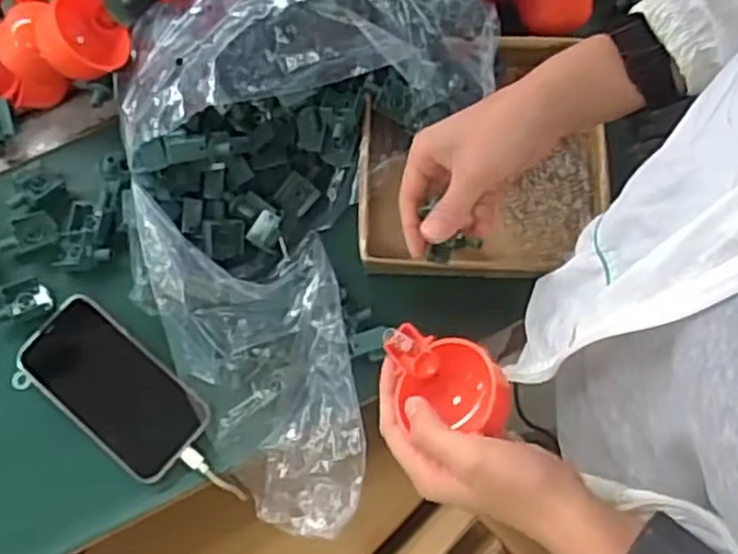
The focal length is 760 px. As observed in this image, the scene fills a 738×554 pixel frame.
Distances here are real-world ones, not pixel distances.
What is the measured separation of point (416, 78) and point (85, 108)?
11.19 inches

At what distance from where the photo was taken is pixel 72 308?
0.61 metres

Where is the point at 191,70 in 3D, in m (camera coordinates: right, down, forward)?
(-0.125, -0.145, 0.535)

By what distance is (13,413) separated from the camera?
1.989 feet

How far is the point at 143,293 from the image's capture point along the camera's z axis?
0.59m

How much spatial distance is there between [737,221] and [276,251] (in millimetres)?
385

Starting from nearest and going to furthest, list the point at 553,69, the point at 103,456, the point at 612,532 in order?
1. the point at 612,532
2. the point at 553,69
3. the point at 103,456

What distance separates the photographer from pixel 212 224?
0.59 meters

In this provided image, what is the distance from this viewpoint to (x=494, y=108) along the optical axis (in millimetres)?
466

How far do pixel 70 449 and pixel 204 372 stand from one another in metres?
0.12

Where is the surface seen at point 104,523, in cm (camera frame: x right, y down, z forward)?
(-19.3, 18.1, 57.8)

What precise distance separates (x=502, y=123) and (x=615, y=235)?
0.333ft

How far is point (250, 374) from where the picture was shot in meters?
0.59

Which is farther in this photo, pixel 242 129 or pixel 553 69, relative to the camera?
pixel 242 129

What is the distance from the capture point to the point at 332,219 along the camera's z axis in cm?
61.7

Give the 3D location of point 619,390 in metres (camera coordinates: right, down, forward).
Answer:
(0.142, 0.064, 0.434)

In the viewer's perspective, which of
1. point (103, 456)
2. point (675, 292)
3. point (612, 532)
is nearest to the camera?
point (675, 292)

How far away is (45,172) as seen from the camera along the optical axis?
0.64m

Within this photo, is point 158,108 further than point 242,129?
No

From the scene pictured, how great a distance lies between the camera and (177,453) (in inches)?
23.03

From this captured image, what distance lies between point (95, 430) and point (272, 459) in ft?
0.44

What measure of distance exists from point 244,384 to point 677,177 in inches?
14.37

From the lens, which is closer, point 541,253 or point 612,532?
point 612,532
